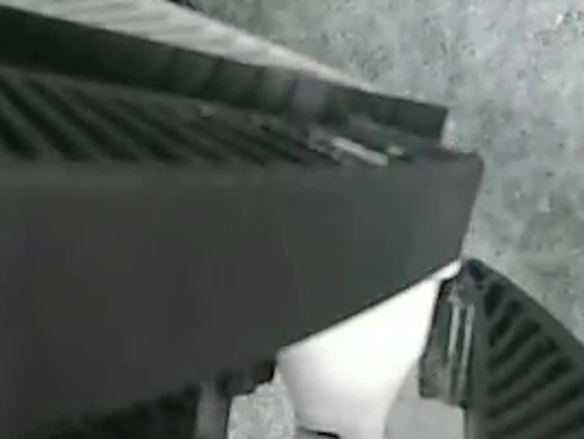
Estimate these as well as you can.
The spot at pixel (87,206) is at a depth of 7 centimeters.
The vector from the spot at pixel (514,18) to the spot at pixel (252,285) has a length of 19 centimeters.
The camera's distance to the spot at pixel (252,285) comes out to 8 centimeters.
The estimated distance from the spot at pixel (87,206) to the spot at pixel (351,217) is 3 centimeters.
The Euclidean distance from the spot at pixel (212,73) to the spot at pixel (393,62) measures 16 centimeters.
